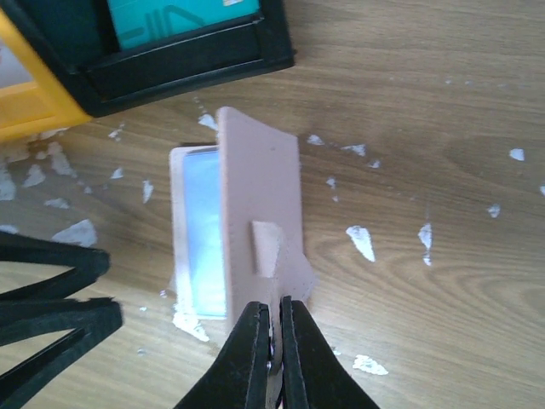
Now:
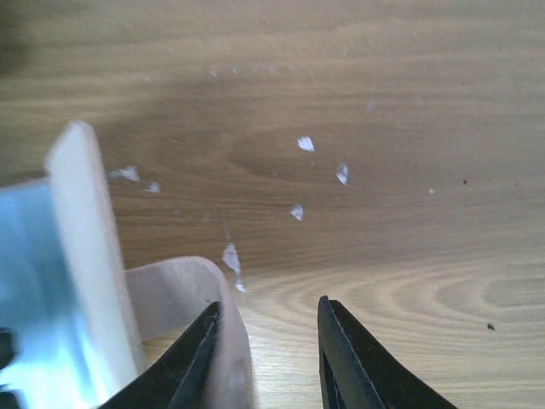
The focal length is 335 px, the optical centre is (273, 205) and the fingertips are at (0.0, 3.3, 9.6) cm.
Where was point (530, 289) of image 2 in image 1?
out of view
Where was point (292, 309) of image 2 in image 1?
[467, 291]
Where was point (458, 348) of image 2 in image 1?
out of view
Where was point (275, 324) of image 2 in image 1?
[449, 299]
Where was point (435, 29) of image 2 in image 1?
out of view
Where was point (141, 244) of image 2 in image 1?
[354, 206]
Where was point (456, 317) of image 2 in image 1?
out of view
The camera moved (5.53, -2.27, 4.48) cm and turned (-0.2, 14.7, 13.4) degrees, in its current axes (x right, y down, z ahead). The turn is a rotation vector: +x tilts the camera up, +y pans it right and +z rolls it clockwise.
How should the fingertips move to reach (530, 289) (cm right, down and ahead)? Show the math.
Match in image 1: out of view, so can't triangulate
Estimated depth ≈ 15.9 cm
Right of the camera ≈ 12.4 cm
Down from the camera ≈ 4.0 cm
From the fingertips = (right, down, depth) - fingertips = (12.4, 4.0, 15.9) - (0.0, 3.3, 9.6) = (12.4, 0.7, 6.3) cm
If I closed now, would that point be between the fingertips? no
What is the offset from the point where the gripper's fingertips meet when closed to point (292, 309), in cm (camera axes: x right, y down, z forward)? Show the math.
Match in image 1: (467, 291)
Lens distortion: small
With the camera's turn undone = (467, 291) rotated by (0.2, -14.7, -13.4) degrees = (378, 248)
Parallax in x = 378 - 292 = 86 px
Pixels from centre = 378 - 273 = 105 px
Depth = (focal length * move right - pixels from centre * move ahead) / parallax = (335 * 5.53 - 105 * 4.48) / 86 = (1852.55 - 470.4) / 86 = 1382.15 / 86 = 16.1 cm
Right of the camera = (x - centre x) * depth / focal length = (292 - 273) * 16.1 / 335 = 0.9 cm
Down from the camera = (y - centre y) * depth / focal length = (309 - 205) * 16.1 / 335 = 5.0 cm
From the fingertips = (right, down, depth) - fingertips = (0.9, 5.0, 16.1) - (0.0, 3.3, 9.6) = (0.9, 1.7, 6.5) cm
If I closed now, would that point be between the fingertips? no
